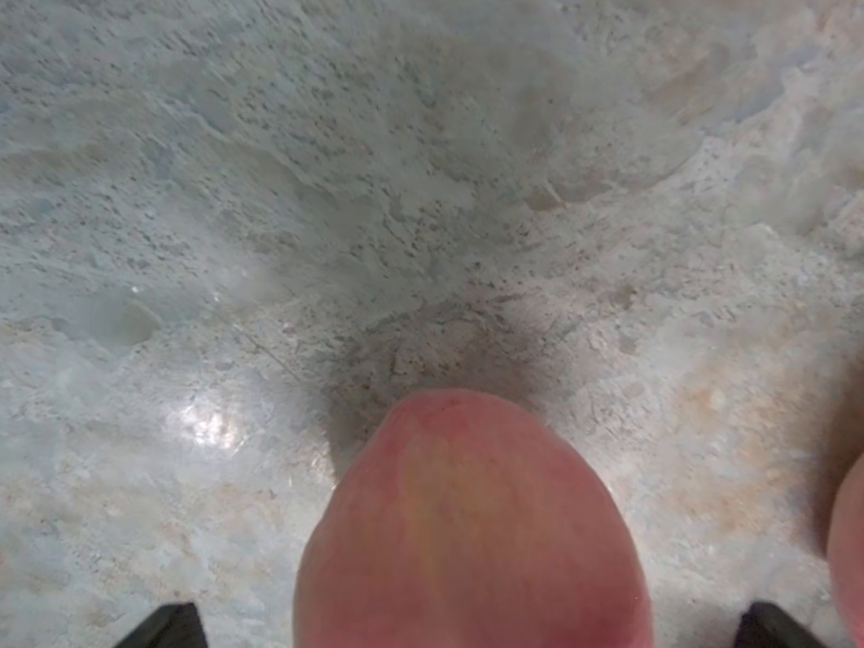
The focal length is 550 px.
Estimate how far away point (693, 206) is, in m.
0.14
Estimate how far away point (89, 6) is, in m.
0.12
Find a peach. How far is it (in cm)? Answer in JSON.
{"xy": [469, 599], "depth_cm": 9.2}
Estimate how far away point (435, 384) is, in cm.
14.9
